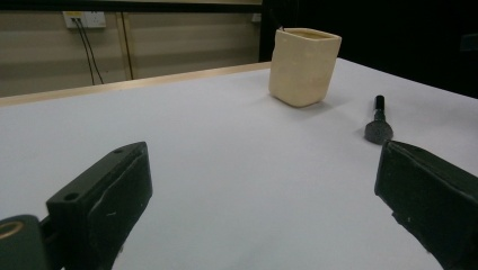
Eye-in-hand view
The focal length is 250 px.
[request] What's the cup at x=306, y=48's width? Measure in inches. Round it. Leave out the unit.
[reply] 4
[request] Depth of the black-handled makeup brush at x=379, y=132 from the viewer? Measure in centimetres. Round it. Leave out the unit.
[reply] 32
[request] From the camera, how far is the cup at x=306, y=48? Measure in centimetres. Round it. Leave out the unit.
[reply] 34
